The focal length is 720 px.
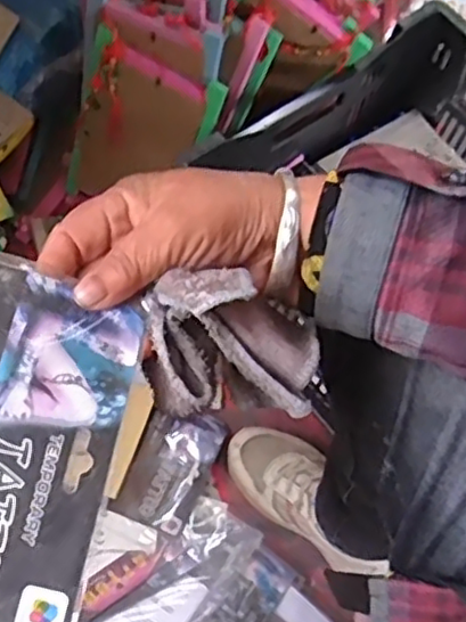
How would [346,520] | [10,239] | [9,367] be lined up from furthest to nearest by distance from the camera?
[10,239] → [346,520] → [9,367]

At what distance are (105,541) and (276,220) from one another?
0.488 metres

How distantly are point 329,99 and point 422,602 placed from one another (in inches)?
26.78

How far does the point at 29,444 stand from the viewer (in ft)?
0.987

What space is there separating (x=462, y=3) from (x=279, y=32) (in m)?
0.460

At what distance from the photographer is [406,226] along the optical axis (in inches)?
13.45

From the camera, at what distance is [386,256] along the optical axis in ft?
1.117

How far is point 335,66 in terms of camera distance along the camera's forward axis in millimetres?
904

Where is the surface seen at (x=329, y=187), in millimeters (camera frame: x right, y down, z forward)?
(44, -56, 352)

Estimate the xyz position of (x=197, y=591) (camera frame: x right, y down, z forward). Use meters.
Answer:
(-0.037, 0.291, 0.714)

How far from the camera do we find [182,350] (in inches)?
13.33

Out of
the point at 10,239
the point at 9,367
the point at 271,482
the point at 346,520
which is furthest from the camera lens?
the point at 10,239

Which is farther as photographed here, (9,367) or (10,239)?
(10,239)

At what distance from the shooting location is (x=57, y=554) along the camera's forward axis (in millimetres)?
286

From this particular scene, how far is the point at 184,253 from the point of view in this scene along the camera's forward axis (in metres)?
0.333

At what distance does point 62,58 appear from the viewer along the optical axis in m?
0.926

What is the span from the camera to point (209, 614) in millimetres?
706

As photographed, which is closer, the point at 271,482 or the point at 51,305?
the point at 51,305

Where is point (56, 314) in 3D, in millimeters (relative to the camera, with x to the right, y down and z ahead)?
(-81, 2, 327)

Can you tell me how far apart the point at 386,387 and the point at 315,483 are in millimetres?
338

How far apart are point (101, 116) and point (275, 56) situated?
0.208m

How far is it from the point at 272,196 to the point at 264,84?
0.615 metres

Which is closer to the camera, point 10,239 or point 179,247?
point 179,247
